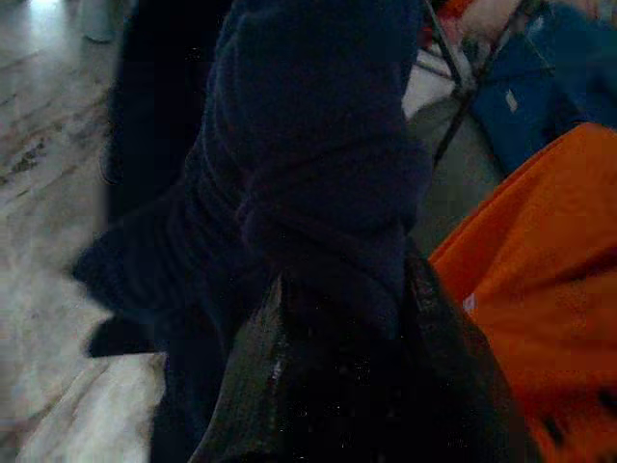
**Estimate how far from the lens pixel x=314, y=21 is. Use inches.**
Approximately 2.6in.

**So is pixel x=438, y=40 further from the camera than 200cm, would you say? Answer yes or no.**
No.

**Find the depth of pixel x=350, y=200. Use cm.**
Approximately 6.3cm.

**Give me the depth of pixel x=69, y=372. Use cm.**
Approximately 66.2cm.

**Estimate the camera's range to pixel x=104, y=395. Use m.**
Approximately 0.663m.

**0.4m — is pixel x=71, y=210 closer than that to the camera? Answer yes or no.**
No.

